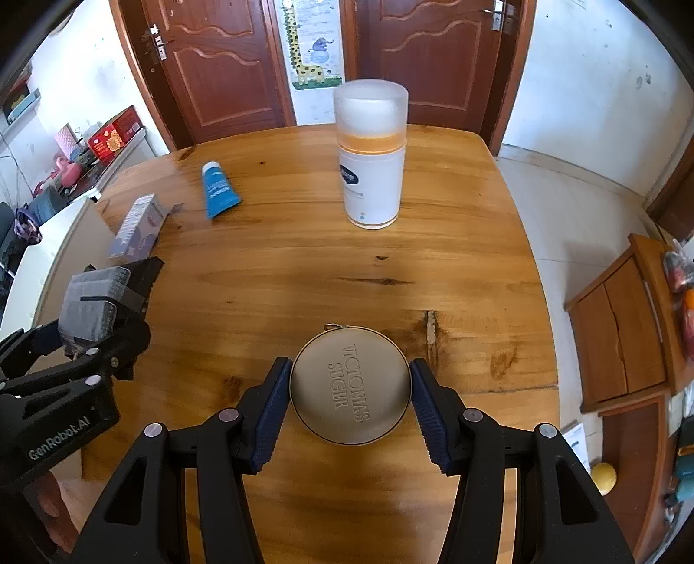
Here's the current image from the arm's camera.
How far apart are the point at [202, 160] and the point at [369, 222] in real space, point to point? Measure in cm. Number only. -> 27.2
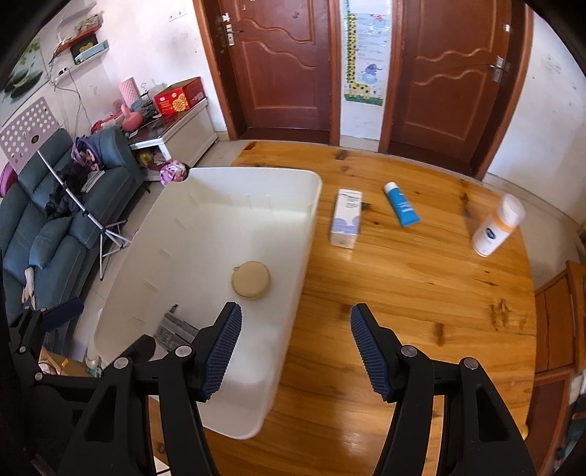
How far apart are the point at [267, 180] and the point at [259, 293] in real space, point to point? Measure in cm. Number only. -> 15.9
